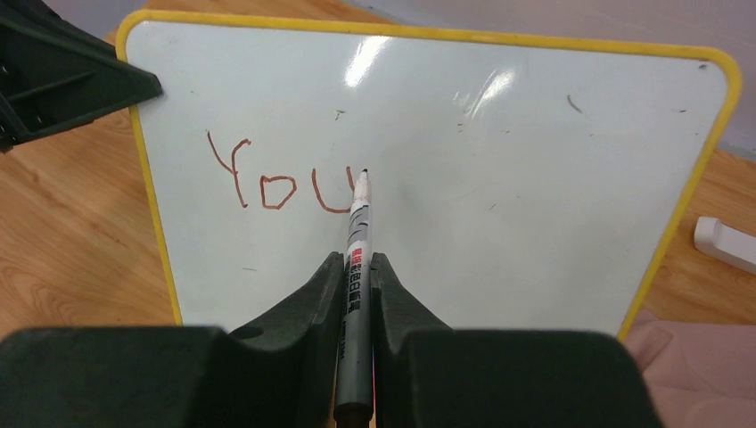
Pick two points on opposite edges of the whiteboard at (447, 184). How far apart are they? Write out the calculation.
Physical span ~ 34.4 cm
Edge pixels: (145, 167), (685, 199)
Span in pixels = sqrt((685 - 145)**2 + (199 - 167)**2) = 541 px
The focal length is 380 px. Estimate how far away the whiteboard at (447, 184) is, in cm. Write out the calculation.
Distance from the camera = focal length * physical span / span in pixels = 380 * 34.4 / 541 = 24.2 cm
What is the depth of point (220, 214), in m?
0.27
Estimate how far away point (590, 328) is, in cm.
27.6
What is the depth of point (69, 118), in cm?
22.9
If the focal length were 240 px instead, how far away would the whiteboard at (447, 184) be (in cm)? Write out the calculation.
Distance from the camera = focal length * physical span / span in pixels = 240 * 34.4 / 541 = 15.3 cm
